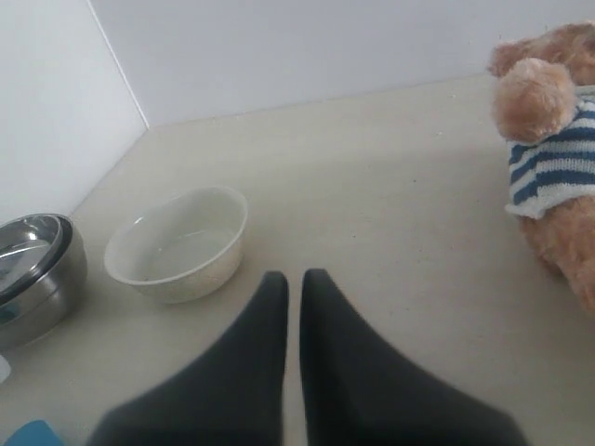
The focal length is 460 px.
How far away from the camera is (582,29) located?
13.73 inches

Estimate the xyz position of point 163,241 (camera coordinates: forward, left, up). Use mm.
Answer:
(450, 130, -38)

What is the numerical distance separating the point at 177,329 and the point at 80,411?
0.086m

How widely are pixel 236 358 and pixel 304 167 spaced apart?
0.477 m

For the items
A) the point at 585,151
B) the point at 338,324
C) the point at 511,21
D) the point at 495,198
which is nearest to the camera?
the point at 338,324

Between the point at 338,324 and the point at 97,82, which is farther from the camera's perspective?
the point at 97,82

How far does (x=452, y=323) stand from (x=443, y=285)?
0.121 feet

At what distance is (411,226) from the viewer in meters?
0.413

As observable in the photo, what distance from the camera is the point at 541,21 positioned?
0.600 meters

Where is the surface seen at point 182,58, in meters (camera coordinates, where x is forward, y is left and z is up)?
(0.694, 0.171, 0.218)

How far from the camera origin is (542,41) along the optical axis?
14.39 inches

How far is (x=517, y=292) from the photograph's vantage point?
32.5 cm

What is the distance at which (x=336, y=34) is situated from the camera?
0.647m

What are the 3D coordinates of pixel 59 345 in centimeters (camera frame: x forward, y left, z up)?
(39.4, 20.1, -12.2)

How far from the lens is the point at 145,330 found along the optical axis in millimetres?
384

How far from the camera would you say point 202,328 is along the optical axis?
37.0 cm

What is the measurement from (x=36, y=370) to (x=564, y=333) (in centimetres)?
39.3

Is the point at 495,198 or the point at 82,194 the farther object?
the point at 82,194

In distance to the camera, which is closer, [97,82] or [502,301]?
[502,301]

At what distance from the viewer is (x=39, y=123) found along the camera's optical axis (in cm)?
54.8

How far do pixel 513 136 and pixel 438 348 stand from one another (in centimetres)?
14.5

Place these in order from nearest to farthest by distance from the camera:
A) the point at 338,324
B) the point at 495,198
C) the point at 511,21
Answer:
the point at 338,324 → the point at 495,198 → the point at 511,21

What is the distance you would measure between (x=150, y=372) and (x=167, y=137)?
1.525 feet
